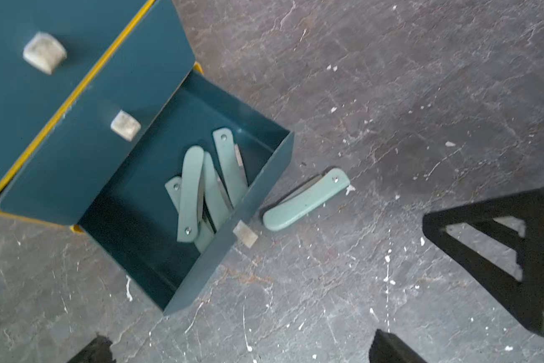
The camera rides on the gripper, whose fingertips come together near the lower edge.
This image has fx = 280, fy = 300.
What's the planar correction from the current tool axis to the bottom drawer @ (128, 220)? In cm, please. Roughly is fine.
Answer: left by 13, down by 8
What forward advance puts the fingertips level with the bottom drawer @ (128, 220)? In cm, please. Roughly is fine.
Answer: 21
